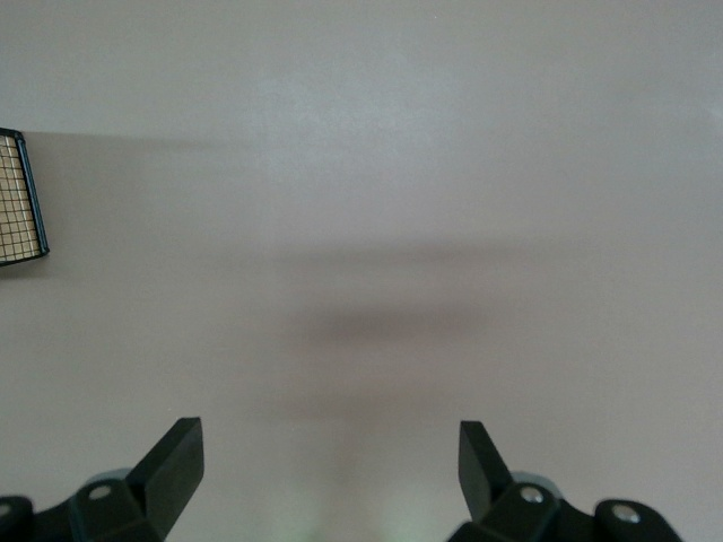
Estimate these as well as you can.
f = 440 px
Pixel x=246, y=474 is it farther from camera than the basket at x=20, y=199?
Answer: Yes
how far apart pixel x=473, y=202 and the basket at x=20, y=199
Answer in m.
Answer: ~0.567 m
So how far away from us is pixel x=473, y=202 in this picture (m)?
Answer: ~0.560 m
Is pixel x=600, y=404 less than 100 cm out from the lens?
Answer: Yes
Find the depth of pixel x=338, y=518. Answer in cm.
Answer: ~65.2 cm
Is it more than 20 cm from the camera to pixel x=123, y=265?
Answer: Yes
